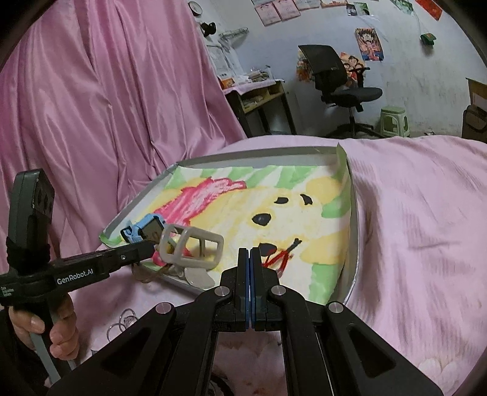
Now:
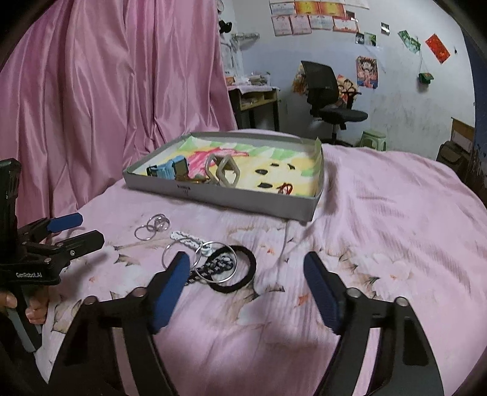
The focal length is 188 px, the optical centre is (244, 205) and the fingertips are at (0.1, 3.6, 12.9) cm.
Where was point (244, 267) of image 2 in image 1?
out of view
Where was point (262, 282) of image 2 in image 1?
out of view
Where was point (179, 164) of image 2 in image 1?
[150, 226]
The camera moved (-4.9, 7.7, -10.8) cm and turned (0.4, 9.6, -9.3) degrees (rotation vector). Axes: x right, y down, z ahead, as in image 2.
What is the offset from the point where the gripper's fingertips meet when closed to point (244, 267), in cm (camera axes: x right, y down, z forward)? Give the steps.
In image 1: out of view, so can't triangulate
Depth by eye ≈ 17.5 cm
Right of the camera ≈ -0.1 cm
Down from the camera ≈ 6.0 cm
From the fingertips = (right, down, depth) − fingertips = (-0.1, 6.0, 17.5) − (0.1, 3.6, 12.9) = (-0.2, 2.4, 4.6) cm
If I closed now, would that point be between the fingertips? no
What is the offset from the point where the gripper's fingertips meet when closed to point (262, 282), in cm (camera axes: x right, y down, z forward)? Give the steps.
In image 1: out of view, so can't triangulate
Depth by eye ≈ 15.0 cm
Right of the camera ≈ 1.5 cm
Down from the camera ≈ 6.6 cm
From the fingertips = (right, down, depth) − fingertips = (1.5, 6.6, 15.0) − (0.1, 3.6, 12.9) = (1.4, 3.0, 2.1) cm
If I closed now, would that point be between the fingertips? no
